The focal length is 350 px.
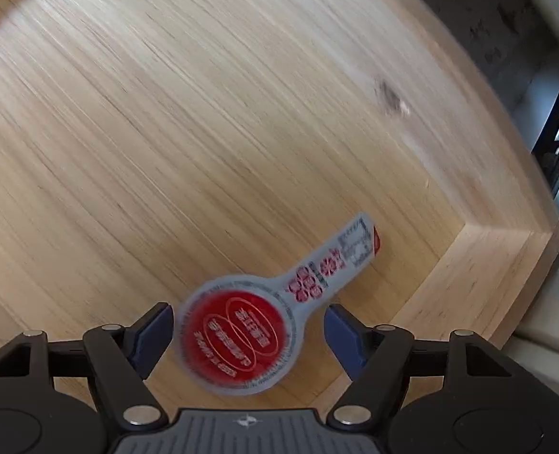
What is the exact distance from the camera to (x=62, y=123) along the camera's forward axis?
0.15 m

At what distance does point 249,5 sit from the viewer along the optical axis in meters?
0.17

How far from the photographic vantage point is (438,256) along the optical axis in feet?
0.64

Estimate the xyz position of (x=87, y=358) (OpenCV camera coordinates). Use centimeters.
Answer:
(-4.8, 3.3, 7.7)

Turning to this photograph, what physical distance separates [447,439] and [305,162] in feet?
0.48

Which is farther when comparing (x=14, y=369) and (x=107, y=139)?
(x=107, y=139)

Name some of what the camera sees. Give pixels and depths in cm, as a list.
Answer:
- flat red-and-grey packet (239, 342): 14.2 cm

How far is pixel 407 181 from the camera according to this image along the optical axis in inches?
7.39

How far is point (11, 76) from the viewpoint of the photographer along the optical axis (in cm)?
14.3

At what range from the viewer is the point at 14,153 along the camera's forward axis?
5.70 inches

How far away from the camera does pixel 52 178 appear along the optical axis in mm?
150

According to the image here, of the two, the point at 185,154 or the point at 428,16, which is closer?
the point at 428,16

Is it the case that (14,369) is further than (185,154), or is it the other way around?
(185,154)

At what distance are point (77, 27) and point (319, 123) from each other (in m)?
0.14

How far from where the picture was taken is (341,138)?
0.18 m

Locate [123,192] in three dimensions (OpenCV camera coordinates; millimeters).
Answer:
(-74, -17, 159)

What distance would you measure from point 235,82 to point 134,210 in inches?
3.15

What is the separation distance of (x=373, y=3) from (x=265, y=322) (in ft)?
0.47
